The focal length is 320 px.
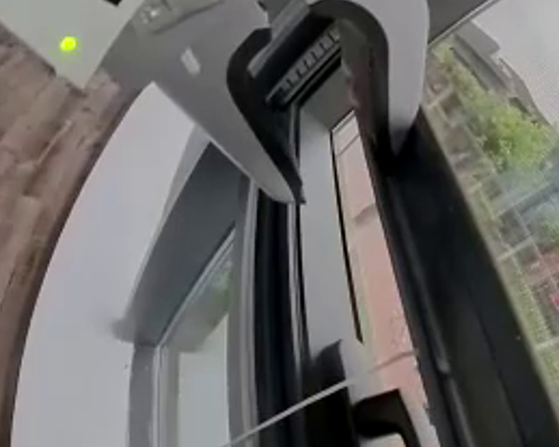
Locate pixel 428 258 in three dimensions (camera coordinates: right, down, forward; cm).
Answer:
(5.3, 1.1, 11.0)

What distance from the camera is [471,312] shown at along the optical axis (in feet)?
0.289

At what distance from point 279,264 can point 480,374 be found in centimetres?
21.1

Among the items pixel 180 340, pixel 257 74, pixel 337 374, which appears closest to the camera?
pixel 337 374

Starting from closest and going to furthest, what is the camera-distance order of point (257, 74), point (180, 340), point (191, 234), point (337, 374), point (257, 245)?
point (337, 374), point (257, 245), point (257, 74), point (191, 234), point (180, 340)

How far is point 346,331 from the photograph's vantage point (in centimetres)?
24.8

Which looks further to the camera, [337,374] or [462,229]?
[337,374]

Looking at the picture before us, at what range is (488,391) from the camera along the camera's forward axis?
7.2cm

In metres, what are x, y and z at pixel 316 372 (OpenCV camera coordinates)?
(0.020, 0.099, 0.208)

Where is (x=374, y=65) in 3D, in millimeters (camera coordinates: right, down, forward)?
(37, -72, 145)

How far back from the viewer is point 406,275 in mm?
113

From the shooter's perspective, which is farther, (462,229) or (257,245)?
(257,245)

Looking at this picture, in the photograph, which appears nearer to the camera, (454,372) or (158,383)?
(454,372)

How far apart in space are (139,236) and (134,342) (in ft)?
1.385

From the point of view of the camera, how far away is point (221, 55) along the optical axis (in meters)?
0.137

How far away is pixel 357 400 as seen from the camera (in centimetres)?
17.7

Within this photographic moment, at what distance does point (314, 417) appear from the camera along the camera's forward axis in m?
0.181

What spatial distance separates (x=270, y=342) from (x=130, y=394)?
0.901 m

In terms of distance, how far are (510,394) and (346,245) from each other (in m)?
0.262

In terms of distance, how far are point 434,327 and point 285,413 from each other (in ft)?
0.443

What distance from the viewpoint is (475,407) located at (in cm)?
7.3

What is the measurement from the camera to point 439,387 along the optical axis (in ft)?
0.277

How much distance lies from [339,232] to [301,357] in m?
0.155
